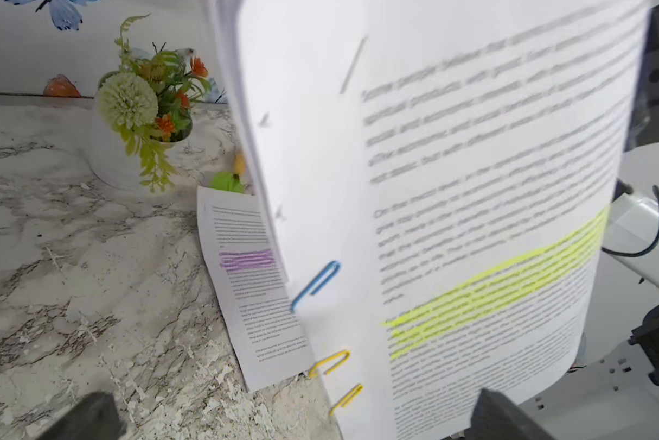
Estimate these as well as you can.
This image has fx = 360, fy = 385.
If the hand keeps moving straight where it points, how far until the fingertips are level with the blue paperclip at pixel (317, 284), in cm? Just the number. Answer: 3.5
